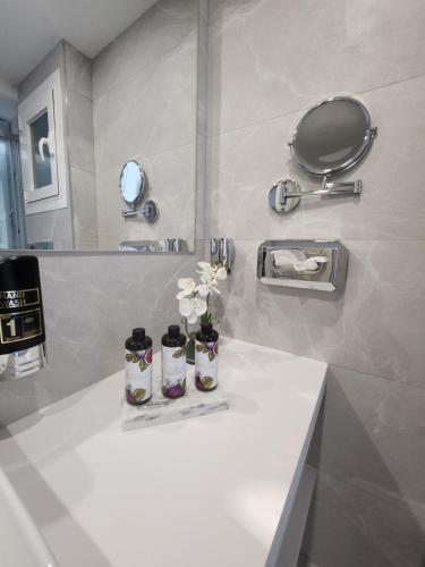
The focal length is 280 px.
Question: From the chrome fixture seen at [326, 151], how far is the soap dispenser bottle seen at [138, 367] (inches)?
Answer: 27.8

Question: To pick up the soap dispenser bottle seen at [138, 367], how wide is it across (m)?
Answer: 0.051

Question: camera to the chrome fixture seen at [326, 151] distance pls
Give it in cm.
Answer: 73.1

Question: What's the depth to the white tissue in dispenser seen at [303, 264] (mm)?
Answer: 757

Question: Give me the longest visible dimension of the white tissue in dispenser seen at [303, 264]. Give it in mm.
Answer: 247

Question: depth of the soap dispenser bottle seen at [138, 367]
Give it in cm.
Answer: 56.4

